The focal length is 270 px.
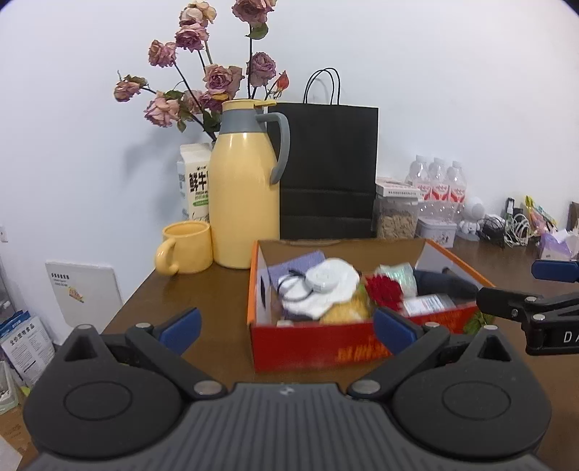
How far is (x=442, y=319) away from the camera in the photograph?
0.260m

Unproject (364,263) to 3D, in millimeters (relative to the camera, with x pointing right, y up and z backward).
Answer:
(140, -38, -482)

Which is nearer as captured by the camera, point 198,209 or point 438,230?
point 198,209

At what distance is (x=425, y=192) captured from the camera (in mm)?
662

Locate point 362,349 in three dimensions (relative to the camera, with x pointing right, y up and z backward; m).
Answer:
(0.078, -0.113, -0.263)

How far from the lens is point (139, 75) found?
1.951 ft

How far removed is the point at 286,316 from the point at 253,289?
6.0 centimetres

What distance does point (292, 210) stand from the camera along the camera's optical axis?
62.3 centimetres

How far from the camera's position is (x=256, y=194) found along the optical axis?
0.467 meters

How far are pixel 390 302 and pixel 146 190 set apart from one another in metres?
0.723

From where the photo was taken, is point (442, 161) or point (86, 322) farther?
point (86, 322)

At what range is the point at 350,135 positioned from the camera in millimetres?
560

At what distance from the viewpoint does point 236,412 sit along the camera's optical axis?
0.050m

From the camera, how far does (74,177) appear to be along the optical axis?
694mm

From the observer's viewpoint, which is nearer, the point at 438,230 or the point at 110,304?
the point at 438,230

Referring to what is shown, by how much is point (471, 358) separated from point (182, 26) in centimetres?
57.8

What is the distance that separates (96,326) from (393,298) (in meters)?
1.153

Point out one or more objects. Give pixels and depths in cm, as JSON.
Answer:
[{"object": "white cloth", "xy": [326, 290], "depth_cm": 30.9}, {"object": "red box", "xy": [326, 348], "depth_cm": 25.7}]
